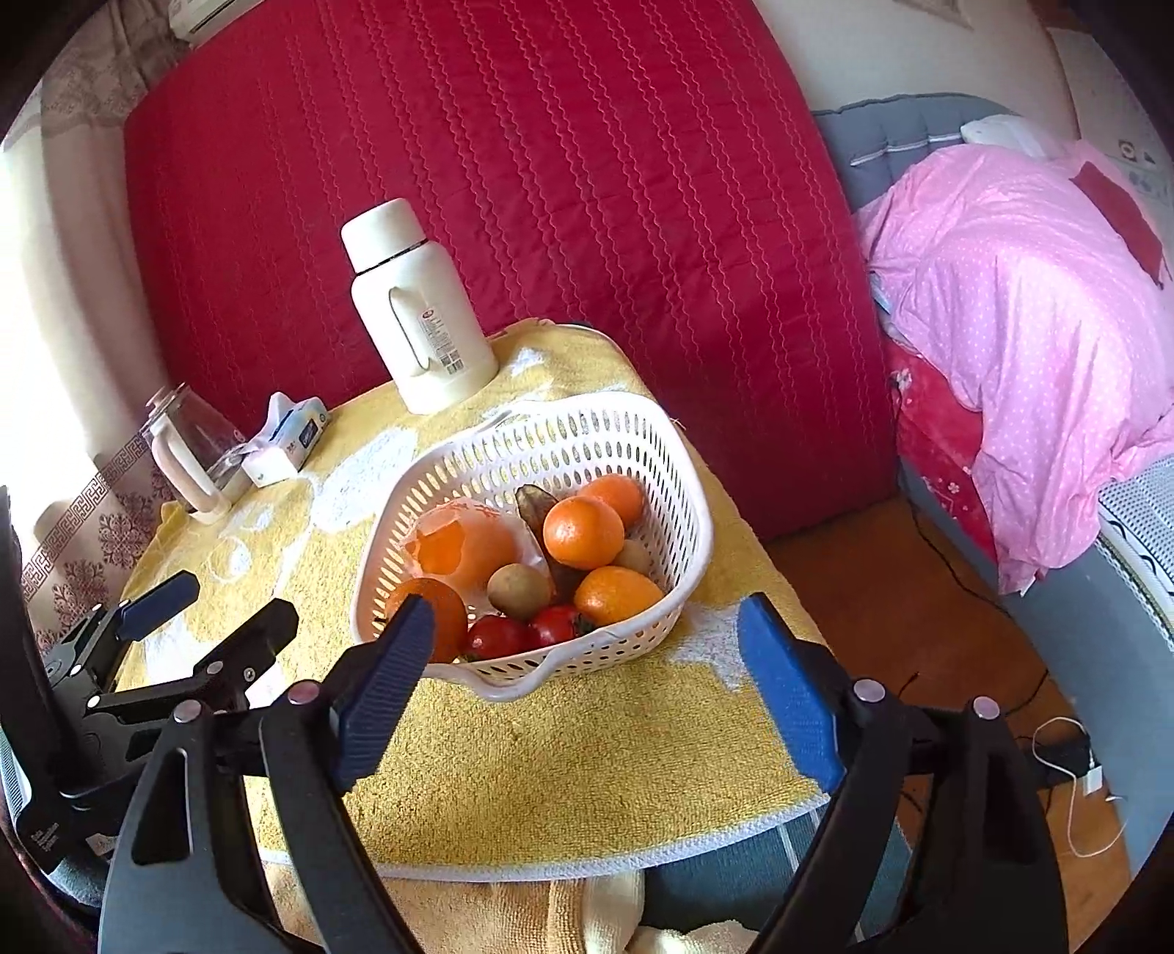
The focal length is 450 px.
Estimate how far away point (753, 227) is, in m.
0.797
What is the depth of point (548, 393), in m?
0.437
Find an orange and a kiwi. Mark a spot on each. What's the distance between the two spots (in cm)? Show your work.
Orange: pixel (580, 531), depth ~ 20.6 cm
Kiwi: pixel (519, 591), depth ~ 18.9 cm
Difference in the image plane ~ 3.6 cm
Depth difference = 20.6 - 18.9 = 1.7 cm
Straight-line distance = sqrt(difference in the image plane**2 + depth difference**2) = sqrt(3.6**2 + 1.7**2) = 4.0 cm
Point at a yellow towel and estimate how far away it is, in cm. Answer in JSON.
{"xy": [654, 759], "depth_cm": 16.5}
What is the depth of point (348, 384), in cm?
89.4
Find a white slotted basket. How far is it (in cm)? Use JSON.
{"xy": [556, 445], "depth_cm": 28.1}
